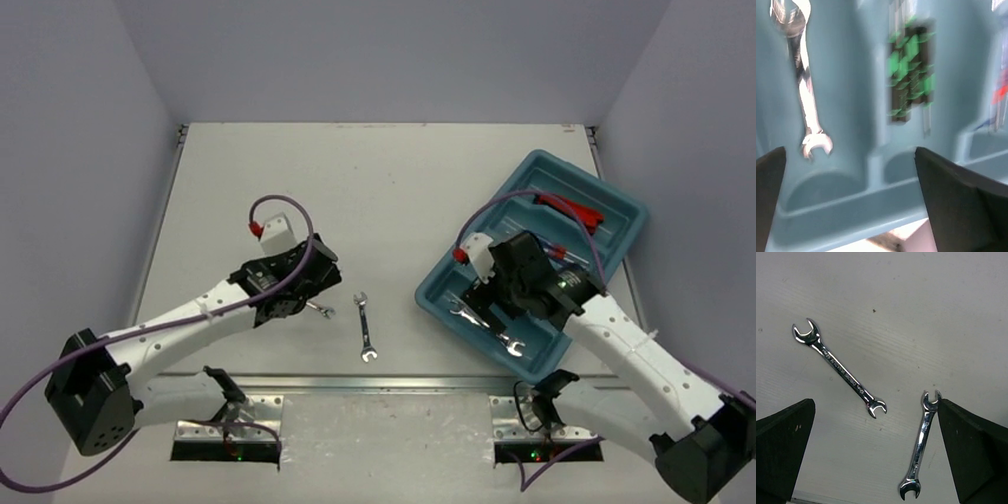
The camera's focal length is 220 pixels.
| the silver wrench at (x=804, y=87) distance (gripper tips) | 114 mm |
| range to the green-and-black screwdriver at (x=912, y=73) from gripper tips | 150 mm |
| distance from fingertips to the teal tray at (x=855, y=217) | 129 mm |
